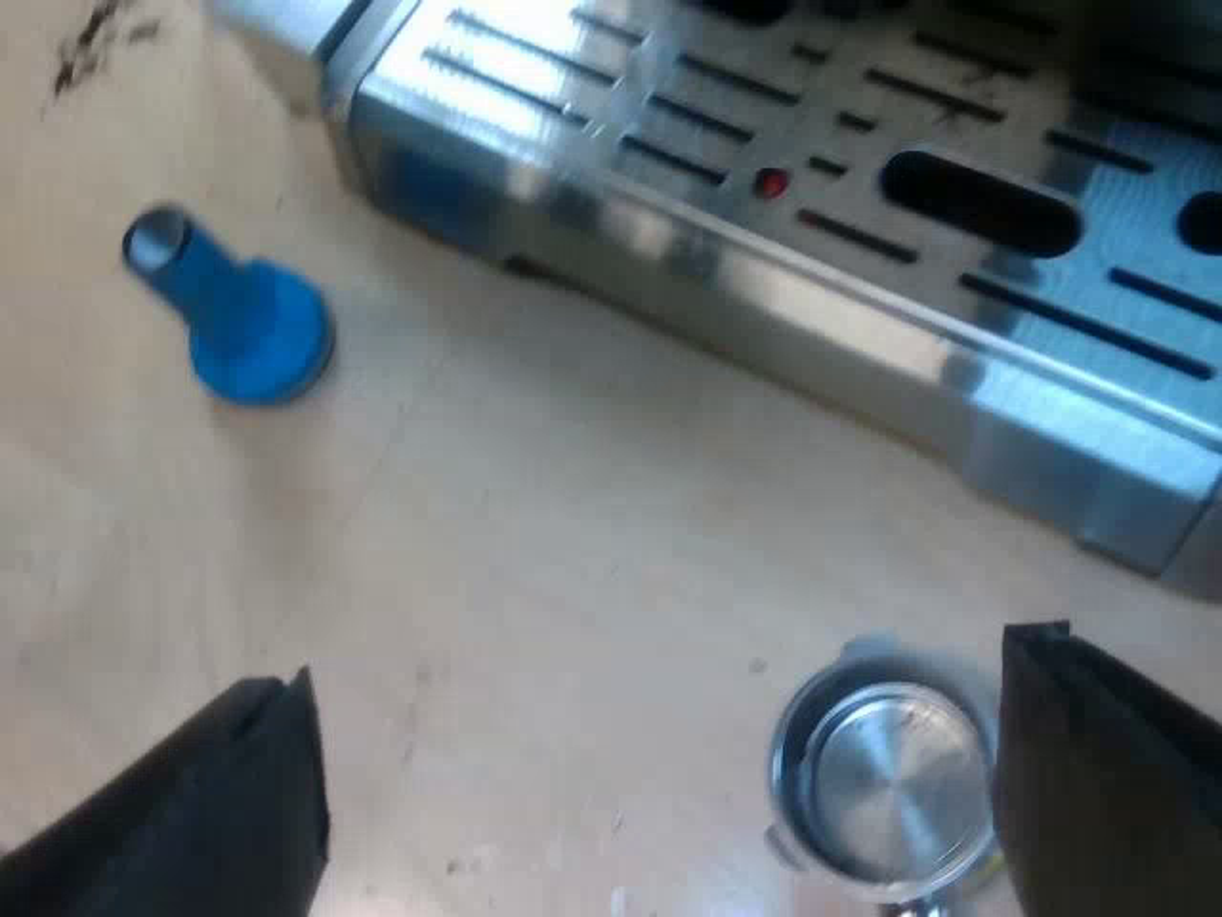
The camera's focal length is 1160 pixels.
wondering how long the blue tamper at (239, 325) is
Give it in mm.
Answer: 74
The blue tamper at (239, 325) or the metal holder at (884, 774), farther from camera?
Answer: blue tamper
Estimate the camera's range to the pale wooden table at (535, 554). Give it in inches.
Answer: 14.7
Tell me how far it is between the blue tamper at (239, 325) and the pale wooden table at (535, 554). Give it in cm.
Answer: 12.6
